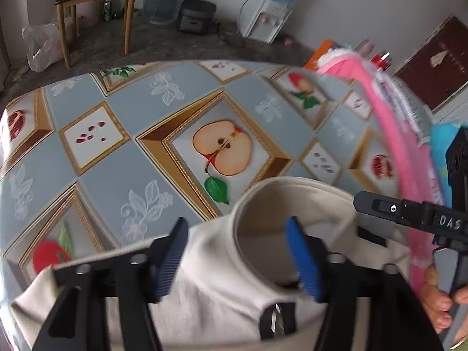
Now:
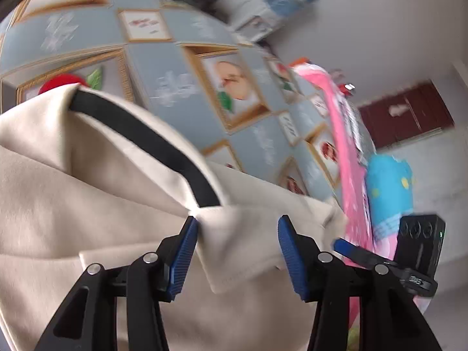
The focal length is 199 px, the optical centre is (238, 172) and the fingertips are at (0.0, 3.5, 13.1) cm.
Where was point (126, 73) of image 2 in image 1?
[87, 220]
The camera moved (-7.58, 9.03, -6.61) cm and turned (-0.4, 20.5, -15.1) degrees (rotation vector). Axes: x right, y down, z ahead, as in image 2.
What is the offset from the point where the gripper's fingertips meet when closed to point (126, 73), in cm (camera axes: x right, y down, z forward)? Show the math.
Same point in image 1: (87, 220)
Lens distortion: too large to triangulate
Estimated depth ≈ 14.6 cm
Right of the camera ≈ -10.3 cm
Down from the camera ≈ -9.0 cm
From the fingertips = (right, down, depth) − fingertips = (-10.3, -9.0, 14.6) − (0.0, 3.5, 13.1) = (-10.3, -12.5, 1.5) cm
Would the fingertips close on that exact spot? no
